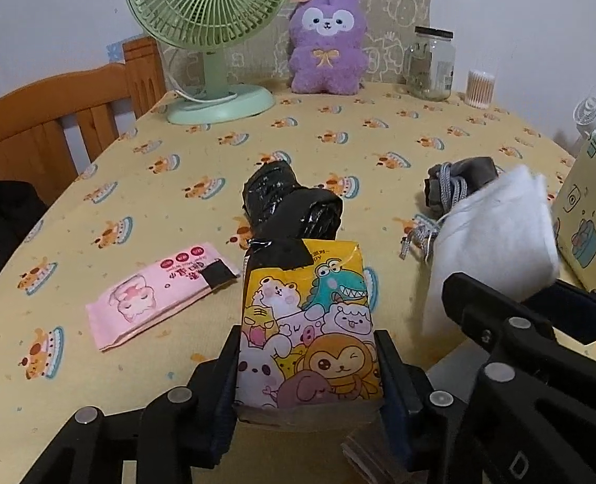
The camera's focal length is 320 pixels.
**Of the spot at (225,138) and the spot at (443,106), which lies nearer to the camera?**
The spot at (225,138).

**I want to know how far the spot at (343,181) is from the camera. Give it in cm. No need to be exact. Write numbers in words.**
Twenty-eight centimetres.

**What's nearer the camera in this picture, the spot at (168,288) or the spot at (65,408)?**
The spot at (65,408).

